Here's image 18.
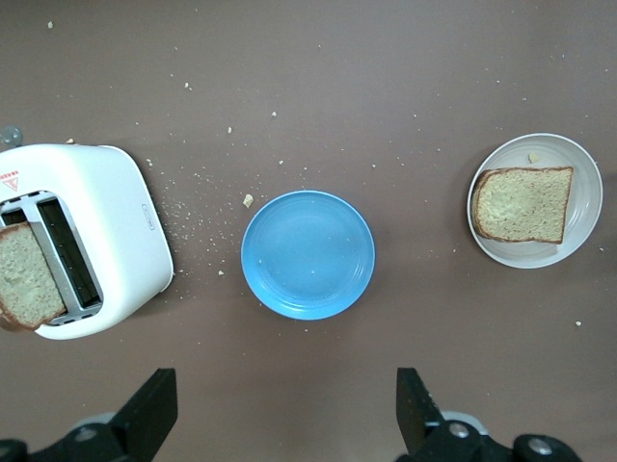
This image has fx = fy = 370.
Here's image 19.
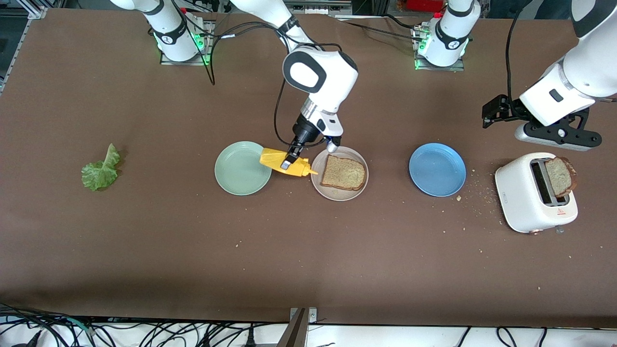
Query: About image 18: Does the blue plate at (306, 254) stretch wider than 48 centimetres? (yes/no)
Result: No
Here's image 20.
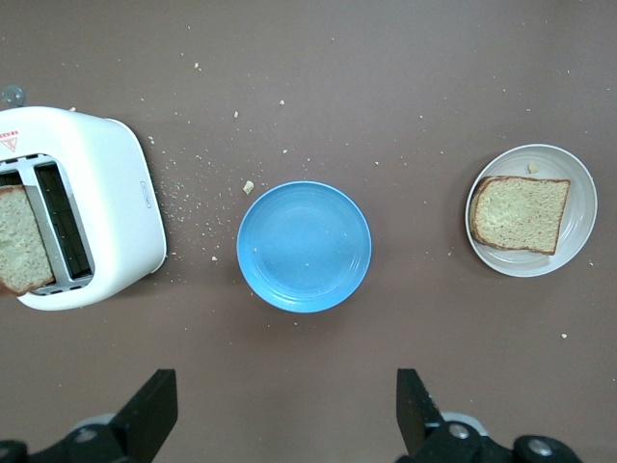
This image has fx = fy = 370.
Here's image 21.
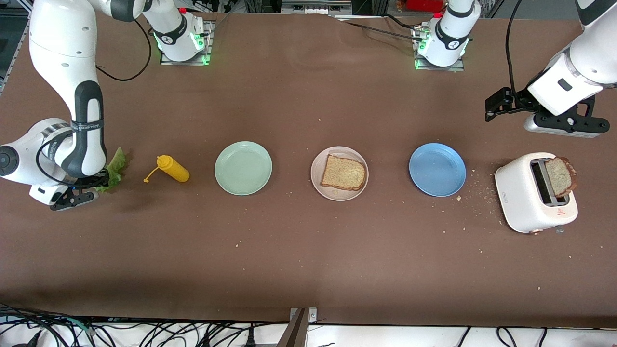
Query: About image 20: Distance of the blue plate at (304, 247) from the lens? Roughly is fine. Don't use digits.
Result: Fifty-seven centimetres
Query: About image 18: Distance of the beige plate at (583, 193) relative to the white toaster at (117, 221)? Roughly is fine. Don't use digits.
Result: Sixty-four centimetres
